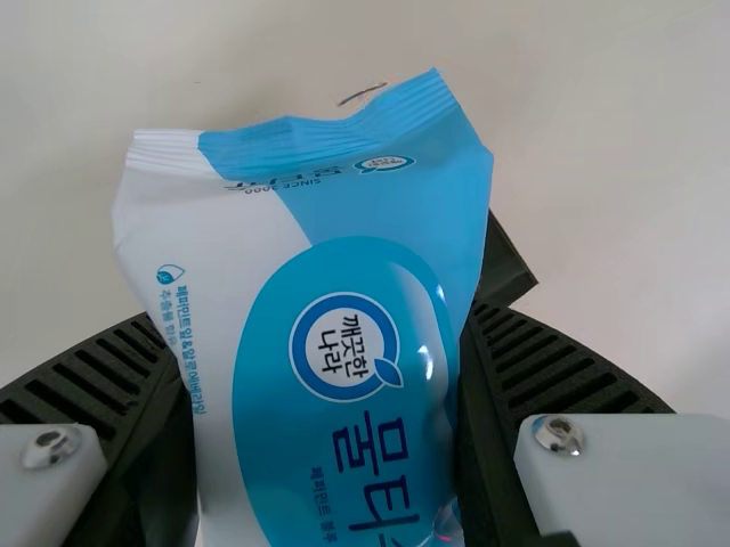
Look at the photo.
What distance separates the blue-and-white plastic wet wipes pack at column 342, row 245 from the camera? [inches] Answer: 3.4
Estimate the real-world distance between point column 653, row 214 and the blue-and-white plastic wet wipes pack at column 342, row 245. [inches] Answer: 7.4
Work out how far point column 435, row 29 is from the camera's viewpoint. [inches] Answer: 7.8
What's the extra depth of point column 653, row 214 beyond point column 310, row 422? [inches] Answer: 4.9
